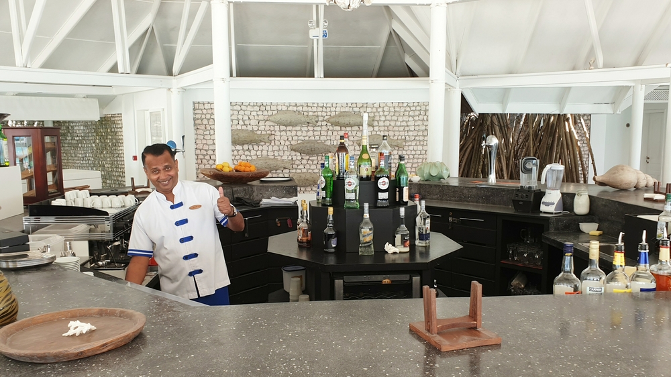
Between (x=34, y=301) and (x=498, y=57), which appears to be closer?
(x=34, y=301)

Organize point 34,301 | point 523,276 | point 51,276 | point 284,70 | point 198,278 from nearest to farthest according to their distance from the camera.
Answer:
point 34,301 → point 51,276 → point 198,278 → point 523,276 → point 284,70

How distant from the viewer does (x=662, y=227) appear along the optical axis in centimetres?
248

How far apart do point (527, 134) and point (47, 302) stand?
11559 millimetres

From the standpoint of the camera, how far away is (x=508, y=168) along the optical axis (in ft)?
39.2

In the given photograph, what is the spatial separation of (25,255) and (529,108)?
1095 centimetres

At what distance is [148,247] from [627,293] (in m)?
2.51

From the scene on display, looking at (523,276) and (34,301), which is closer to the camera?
(34,301)

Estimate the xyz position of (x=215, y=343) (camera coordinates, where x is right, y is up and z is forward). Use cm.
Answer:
(-38, -49, 166)

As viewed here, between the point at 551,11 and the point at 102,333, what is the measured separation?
8.67 meters

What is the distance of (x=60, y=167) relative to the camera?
596cm

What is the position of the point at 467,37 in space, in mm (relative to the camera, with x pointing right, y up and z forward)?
(2235, 2564, 8969)

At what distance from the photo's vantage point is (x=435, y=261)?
3477 mm

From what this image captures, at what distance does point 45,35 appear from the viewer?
9281 millimetres

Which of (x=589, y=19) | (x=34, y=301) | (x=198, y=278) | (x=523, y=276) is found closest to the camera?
(x=34, y=301)

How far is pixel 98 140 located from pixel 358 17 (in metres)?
7.44

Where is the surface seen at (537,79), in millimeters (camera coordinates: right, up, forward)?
(3518, 1896, 9203)

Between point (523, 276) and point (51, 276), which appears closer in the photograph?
point (51, 276)

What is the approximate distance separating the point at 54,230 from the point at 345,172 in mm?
2032

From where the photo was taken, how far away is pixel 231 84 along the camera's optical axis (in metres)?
10.2

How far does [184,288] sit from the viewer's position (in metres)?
3.22

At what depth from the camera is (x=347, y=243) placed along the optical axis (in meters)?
3.66

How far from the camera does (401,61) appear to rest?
38.0 feet
